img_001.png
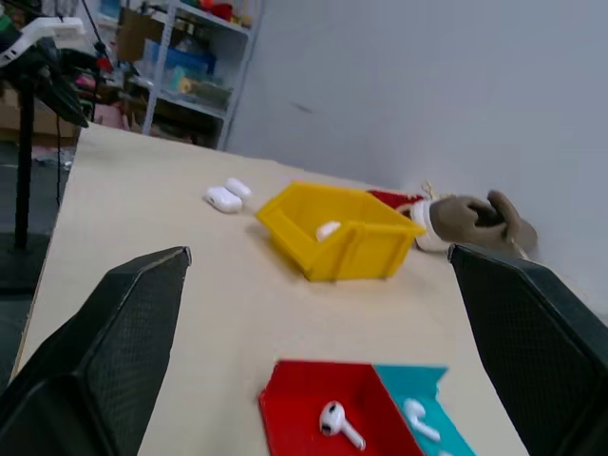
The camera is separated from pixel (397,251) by 18.8 in.
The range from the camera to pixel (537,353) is 2.6 in.
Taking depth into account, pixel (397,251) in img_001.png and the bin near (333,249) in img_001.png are 4.3 in apart.
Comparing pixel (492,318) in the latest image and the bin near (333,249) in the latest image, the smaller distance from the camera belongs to pixel (492,318) in the latest image.
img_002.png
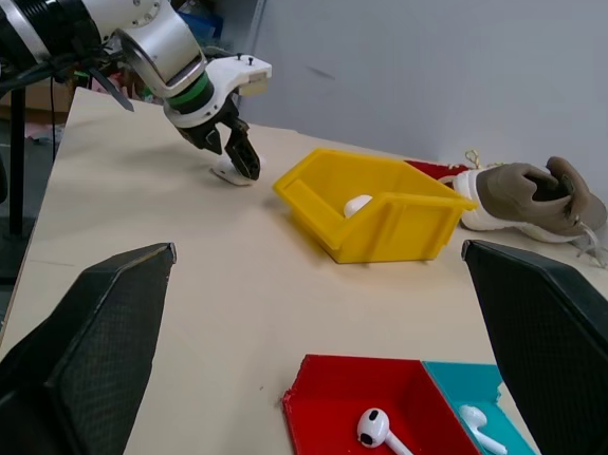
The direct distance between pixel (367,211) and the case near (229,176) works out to 7.9 in.
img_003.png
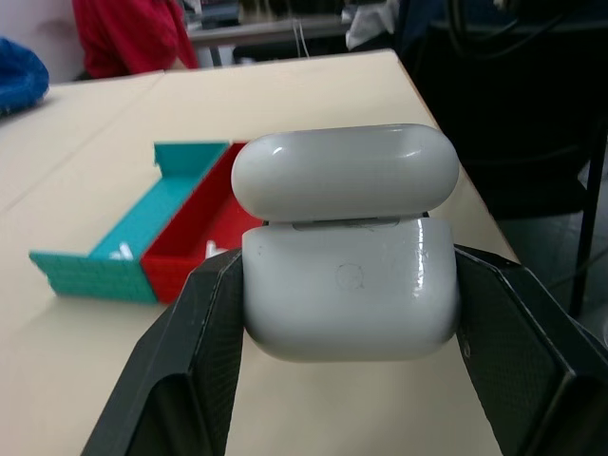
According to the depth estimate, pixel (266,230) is 3.6 in from the camera.
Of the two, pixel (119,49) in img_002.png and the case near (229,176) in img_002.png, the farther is the case near (229,176) in img_002.png.
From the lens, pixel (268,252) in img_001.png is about 19.6 in away.
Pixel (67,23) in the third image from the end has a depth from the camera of 17.9 in.
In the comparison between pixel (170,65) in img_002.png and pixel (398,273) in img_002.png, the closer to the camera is pixel (170,65) in img_002.png.
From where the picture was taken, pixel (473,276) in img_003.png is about 3.2 in away.
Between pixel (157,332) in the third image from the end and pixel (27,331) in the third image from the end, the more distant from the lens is pixel (27,331) in the third image from the end.
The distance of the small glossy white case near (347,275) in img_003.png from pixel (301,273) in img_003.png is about 0.4 in.
